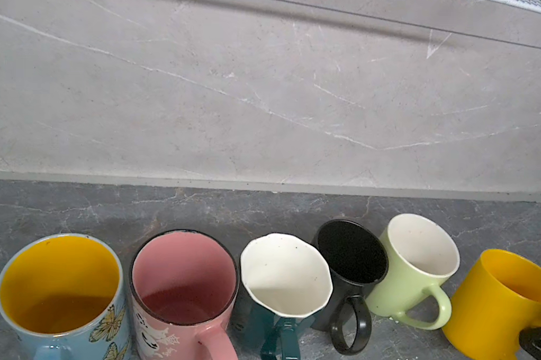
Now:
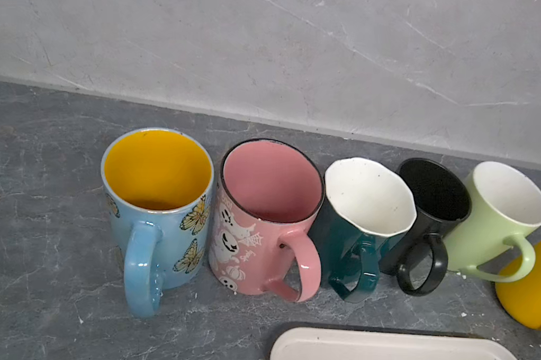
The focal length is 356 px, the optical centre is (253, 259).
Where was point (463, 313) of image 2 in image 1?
[398, 359]
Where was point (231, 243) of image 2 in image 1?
[151, 341]
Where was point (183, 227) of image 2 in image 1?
[93, 340]
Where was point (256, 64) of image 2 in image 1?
[176, 133]
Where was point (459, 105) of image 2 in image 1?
[377, 150]
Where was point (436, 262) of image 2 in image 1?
[360, 323]
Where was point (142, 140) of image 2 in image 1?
[43, 251]
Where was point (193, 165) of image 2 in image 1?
[101, 267]
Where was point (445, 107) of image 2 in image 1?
[365, 152]
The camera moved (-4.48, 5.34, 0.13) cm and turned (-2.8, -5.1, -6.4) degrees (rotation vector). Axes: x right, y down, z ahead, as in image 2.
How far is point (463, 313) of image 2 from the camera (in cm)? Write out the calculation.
Match in image 1: (398, 359)
Lens distortion: small, but non-square pixels can throw off triangulation
Depth by eye ≈ 40.6 cm
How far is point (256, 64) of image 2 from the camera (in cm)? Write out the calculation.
Match in image 1: (176, 133)
Lens distortion: small, but non-square pixels can throw off triangulation
Depth by eye ≈ 47.7 cm
